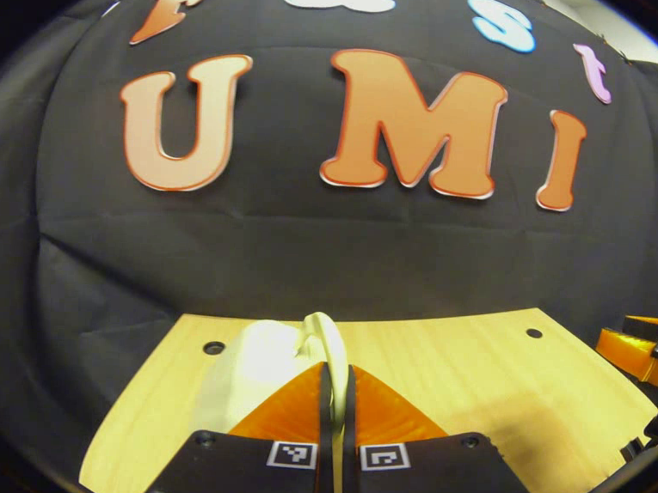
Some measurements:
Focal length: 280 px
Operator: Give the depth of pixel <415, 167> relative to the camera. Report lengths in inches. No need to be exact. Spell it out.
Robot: twenty-one inches
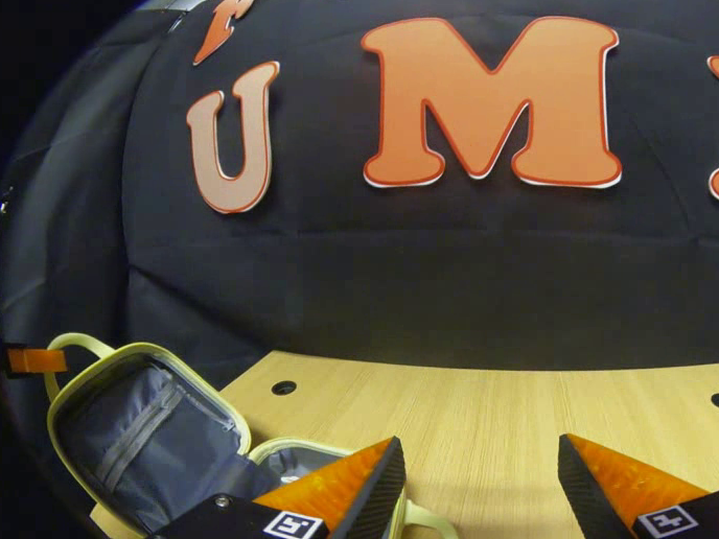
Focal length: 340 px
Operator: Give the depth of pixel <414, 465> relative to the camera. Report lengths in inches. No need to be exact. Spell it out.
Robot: fifteen inches
